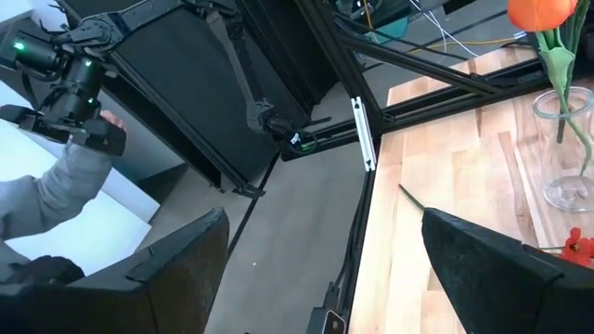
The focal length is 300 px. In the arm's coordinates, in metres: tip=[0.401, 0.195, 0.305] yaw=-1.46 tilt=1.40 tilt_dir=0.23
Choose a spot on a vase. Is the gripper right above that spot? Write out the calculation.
Vase: pixel (563, 145)
Spot straight below the gripper: below the image
Offset right in the image ≈ 0.174 m
Offset up in the image ≈ 0.186 m
Image right, in the arm's axes = (cos(yaw), sin(yaw)) = (cos(-1.46), sin(-1.46)) = (0.111, -0.994)
Image up, in the arm's axes = (-sin(yaw), cos(yaw)) = (0.994, 0.111)
Move = offset right × image right + offset up × image up = 0.174 × (0.111, -0.994) + 0.186 × (0.994, 0.111) = (0.204, -0.152) m
Target = tip + move = (0.401, 0.195) + (0.204, -0.152) = (0.605, 0.043) m
Length of the move = √(0.204² + (-0.152)²) = 0.254 m
Lined up (within 0.02 m)? 0.254 ≥ 0.02, so no
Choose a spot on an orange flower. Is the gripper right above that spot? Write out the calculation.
Orange flower: pixel (536, 15)
Spot straight below the gripper: below the image
Offset right in the image ≈ 0.134 m
Offset up in the image ≈ 0.109 m
Image right, in the arm's axes = (cos(yaw), sin(yaw)) = (cos(-1.46), sin(-1.46)) = (0.111, -0.994)
Image up, in the arm's axes = (-sin(yaw), cos(yaw)) = (0.994, 0.111)
Move = offset right × image right + offset up × image up = 0.134 × (0.111, -0.994) + 0.109 × (0.994, 0.111) = (0.123, -0.121) m
Target = tip + move = (0.401, 0.195) + (0.123, -0.121) = (0.524, 0.074) m
Length of the move = √(0.123² + (-0.121)²) = 0.173 m
Lined up (within 0.02 m)? 0.173 ≥ 0.02, so no
